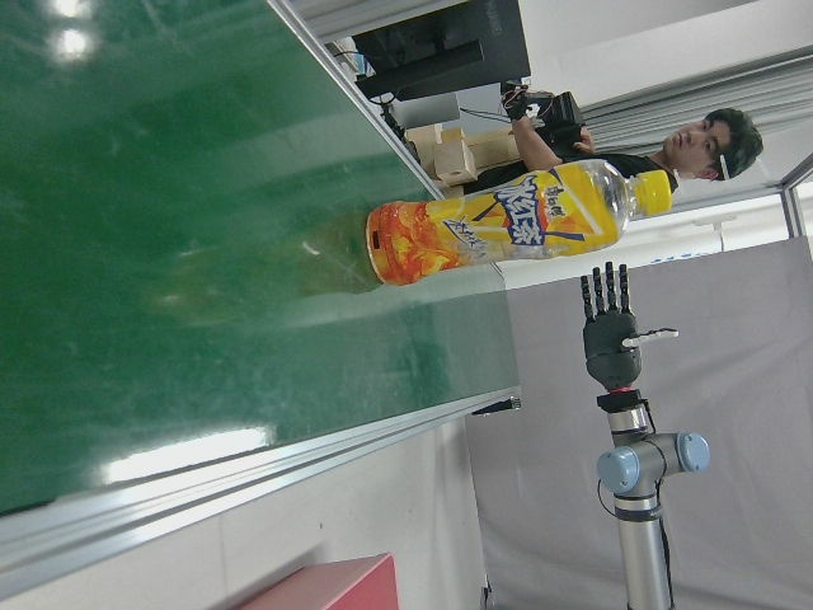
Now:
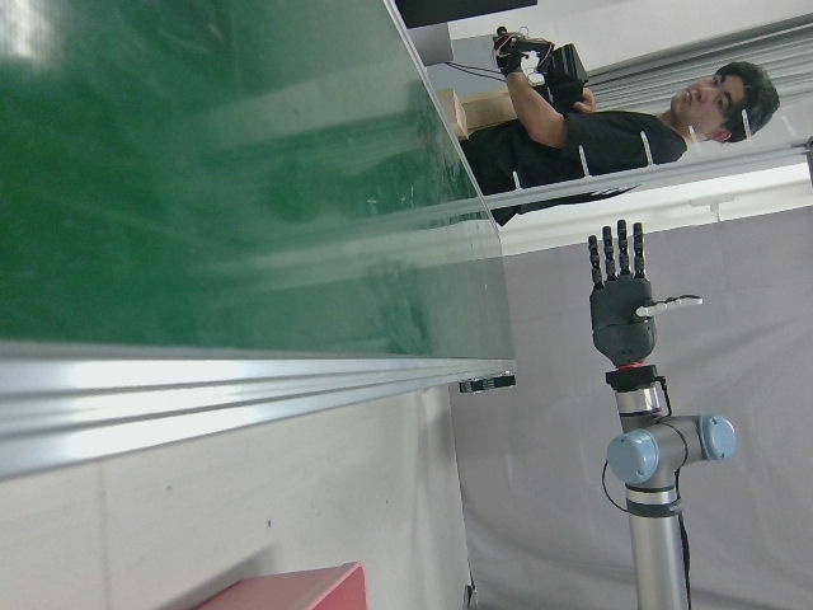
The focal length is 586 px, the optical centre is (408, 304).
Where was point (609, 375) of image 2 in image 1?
[599, 399]
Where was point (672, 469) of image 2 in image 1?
[653, 480]
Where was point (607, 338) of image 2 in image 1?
[598, 366]
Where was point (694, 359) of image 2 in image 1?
[683, 379]
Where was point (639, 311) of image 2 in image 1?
[625, 342]
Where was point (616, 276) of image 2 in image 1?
[605, 311]
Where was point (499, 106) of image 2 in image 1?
[505, 147]
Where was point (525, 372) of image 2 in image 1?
[530, 395]
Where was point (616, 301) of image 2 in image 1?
[605, 333]
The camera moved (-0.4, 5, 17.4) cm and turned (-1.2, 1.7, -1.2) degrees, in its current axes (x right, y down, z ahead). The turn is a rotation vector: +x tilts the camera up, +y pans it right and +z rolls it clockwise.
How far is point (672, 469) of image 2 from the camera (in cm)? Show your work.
In image 1: (653, 480)
Lens distortion: small
With the camera's turn undone = (653, 480) rotated by (1.2, -1.7, 1.2) degrees = (628, 470)
Parallax in x = 628 - 672 = -44 px
Pixels from centre = 628 - 408 = 220 px
Depth = (focal length * move right - pixels from centre * move ahead) / parallax = (586 * (-0.4) - 220 * 17.4) / (-44) = (-234.4 - 3828) / (-44) = -4062.4 / (-44) = 92.3 cm
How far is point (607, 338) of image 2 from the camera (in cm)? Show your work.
In image 1: (598, 366)
Lens distortion: small
With the camera's turn undone = (598, 366) rotated by (1.2, -1.7, 1.2) degrees = (577, 357)
Parallax in x = 577 - 607 = -30 px
Pixels from centre = 577 - 408 = 169 px
Depth = (focal length * move right - pixels from centre * move ahead) / parallax = (586 * (-0.4) - 169 * 17.4) / (-30) = (-234.4 - 2940.6) / (-30) = -3175 / (-30) = 105.8 cm
